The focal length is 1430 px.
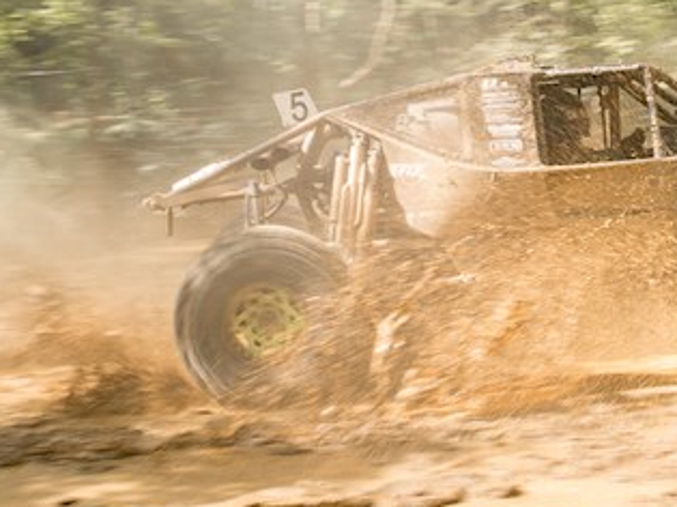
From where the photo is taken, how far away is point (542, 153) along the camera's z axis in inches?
296

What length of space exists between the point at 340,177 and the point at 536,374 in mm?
1516

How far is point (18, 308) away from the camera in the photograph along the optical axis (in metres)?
11.1

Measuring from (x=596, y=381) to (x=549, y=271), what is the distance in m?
0.85

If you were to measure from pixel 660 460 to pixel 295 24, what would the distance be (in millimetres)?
10379

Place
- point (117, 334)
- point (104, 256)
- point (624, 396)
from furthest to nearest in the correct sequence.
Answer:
1. point (104, 256)
2. point (117, 334)
3. point (624, 396)

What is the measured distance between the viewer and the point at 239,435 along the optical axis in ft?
22.0

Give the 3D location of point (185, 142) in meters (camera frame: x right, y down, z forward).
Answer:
(-1.54, -1.12, 14.57)

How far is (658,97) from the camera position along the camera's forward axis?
7897 mm

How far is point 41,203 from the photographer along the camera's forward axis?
552 inches

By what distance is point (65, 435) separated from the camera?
277 inches

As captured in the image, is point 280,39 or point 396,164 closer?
point 396,164

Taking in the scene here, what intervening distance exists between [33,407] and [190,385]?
2.80ft

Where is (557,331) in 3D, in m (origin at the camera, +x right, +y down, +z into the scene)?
(1.14, 0.41, 7.42)

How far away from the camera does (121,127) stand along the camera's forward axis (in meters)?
14.5

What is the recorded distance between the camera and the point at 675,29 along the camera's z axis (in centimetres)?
1326

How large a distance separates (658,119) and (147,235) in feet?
23.5

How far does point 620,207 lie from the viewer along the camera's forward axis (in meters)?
7.53

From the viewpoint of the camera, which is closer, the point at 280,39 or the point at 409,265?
the point at 409,265

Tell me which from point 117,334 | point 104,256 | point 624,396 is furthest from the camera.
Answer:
point 104,256

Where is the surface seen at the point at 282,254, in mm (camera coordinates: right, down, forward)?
(-285, 5, 7366)

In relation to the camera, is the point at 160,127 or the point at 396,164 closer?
the point at 396,164

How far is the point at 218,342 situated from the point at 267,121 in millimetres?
7587
